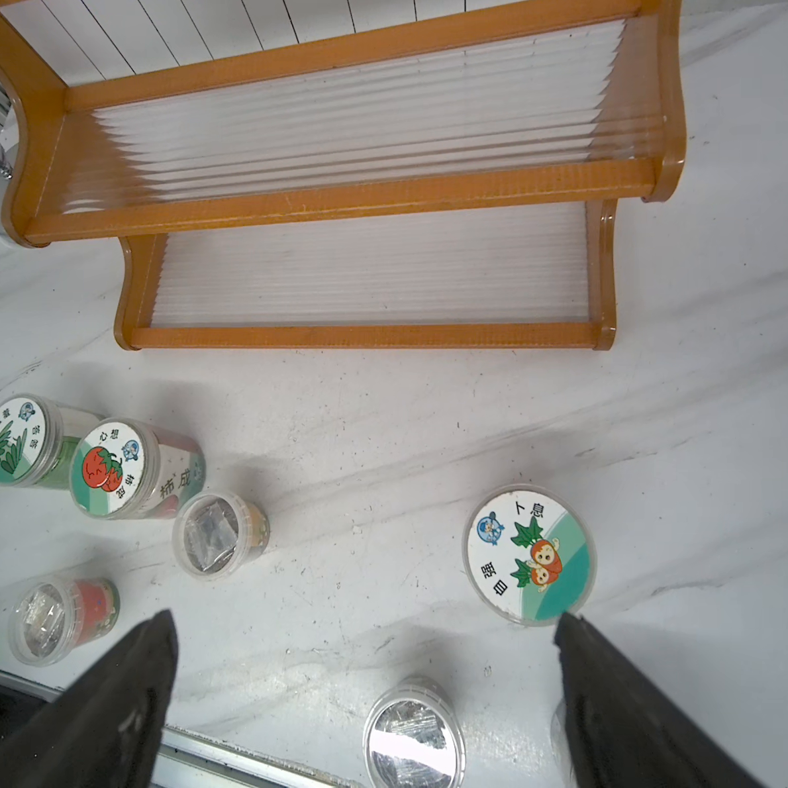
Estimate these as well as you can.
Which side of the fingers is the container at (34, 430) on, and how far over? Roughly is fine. Left by 31 centimeters
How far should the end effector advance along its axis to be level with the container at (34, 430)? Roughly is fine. ~29 centimeters
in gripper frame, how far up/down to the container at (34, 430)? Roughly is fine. Down by 13 centimeters
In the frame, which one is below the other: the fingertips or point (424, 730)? Point (424, 730)
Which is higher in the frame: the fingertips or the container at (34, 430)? The container at (34, 430)
